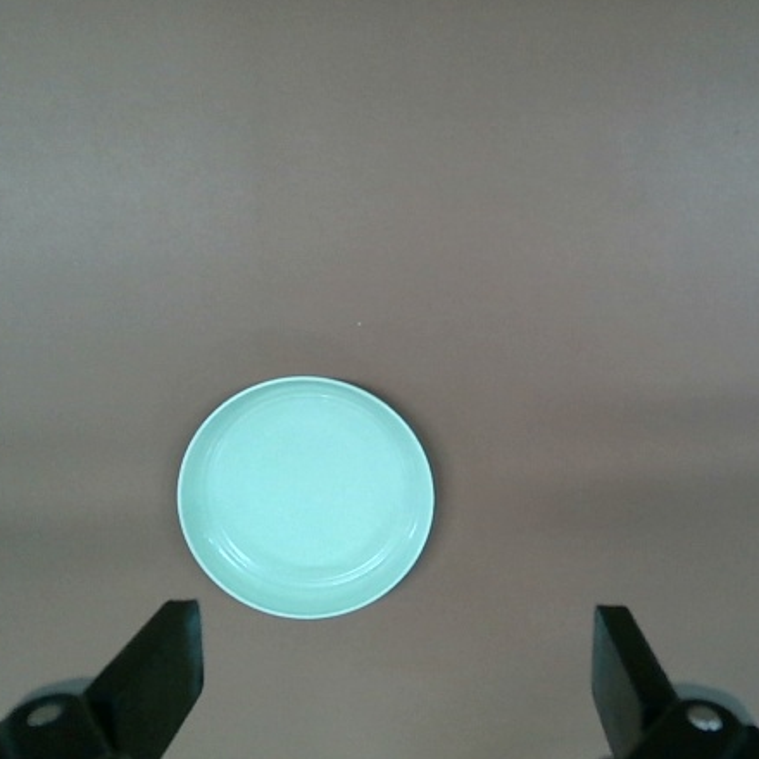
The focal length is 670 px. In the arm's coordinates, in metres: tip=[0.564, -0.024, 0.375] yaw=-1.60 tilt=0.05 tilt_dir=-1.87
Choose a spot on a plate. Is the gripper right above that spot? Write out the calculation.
Plate: at (307, 495)
Going straight down, the gripper lands at: (406, 391)
Error right in the picture ≈ -0.083 m
Error up in the picture ≈ -0.085 m
Picture right, in the arm's axes = (cos(yaw), sin(yaw)) = (cos(-1.60), sin(-1.60)) = (-0.029, -1.000)
Picture up, in the arm's axes = (-sin(yaw), cos(yaw)) = (1.000, -0.029)
Move = error right × picture right + error up × picture up = -0.083 × (-0.029, -1.000) + (-0.085) × (1.000, -0.029) = (-0.083, 0.085) m
Target = tip + move = (0.564, -0.024) + (-0.083, 0.085) = (0.481, 0.061) m
Distance to move = √((-0.083)² + 0.085²) = 0.119 m
Lined up (within 0.02 m)? 0.119 ≥ 0.02, so no
